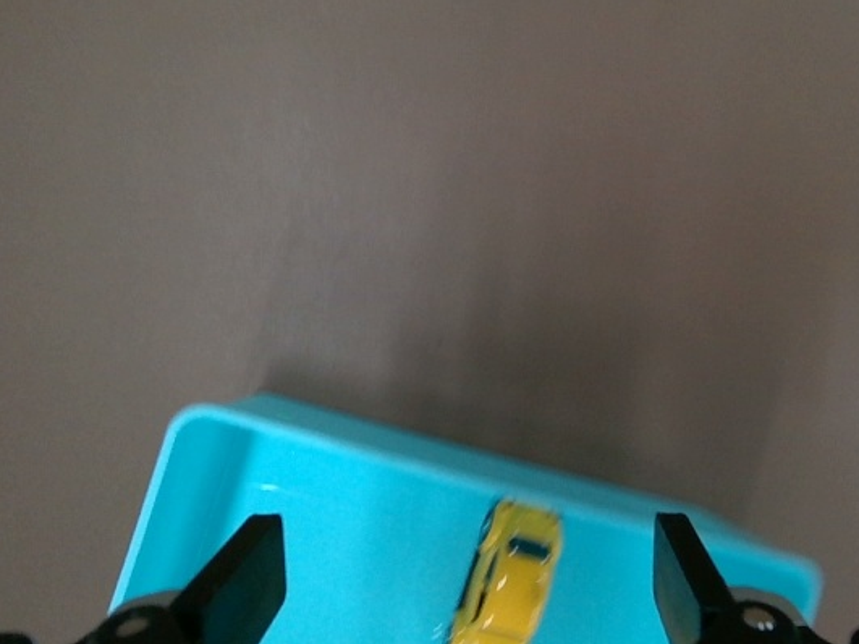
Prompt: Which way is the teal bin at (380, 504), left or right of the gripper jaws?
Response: Left

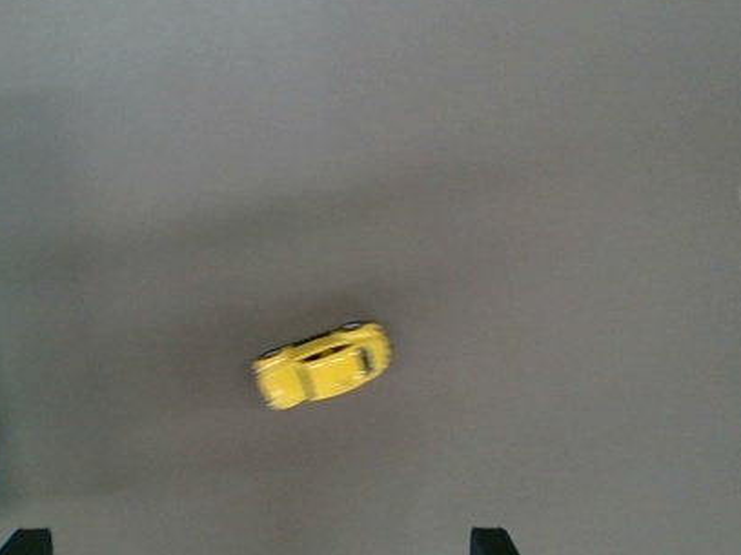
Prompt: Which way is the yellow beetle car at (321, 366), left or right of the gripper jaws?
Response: Right

